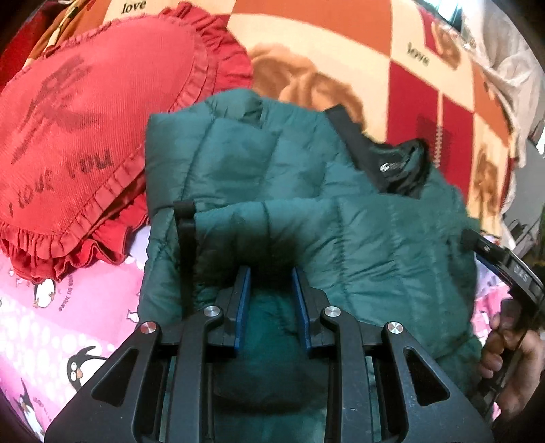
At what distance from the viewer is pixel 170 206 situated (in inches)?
5.00

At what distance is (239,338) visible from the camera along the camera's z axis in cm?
6.9

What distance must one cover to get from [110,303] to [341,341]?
166 mm

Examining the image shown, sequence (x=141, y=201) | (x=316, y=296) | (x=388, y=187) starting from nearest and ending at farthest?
1. (x=316, y=296)
2. (x=141, y=201)
3. (x=388, y=187)

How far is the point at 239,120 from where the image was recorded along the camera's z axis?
157 millimetres

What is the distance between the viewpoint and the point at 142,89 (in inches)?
5.59

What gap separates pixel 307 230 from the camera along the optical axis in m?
0.118

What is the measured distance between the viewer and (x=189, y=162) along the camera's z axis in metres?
0.129

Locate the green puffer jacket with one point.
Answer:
[290, 191]

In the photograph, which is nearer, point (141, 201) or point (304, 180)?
point (304, 180)

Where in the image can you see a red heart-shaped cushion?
[85,129]

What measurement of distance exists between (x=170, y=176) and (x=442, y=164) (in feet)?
1.400

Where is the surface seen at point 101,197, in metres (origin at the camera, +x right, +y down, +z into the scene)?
(-0.145, -0.022, 0.136)

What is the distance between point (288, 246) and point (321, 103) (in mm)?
216

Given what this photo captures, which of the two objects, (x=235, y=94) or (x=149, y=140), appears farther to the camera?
(x=235, y=94)

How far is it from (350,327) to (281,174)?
0.358ft

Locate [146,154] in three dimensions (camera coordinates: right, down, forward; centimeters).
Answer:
(-9.4, -5.2, 13.3)

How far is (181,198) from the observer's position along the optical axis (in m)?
0.126

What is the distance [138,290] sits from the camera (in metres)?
0.144
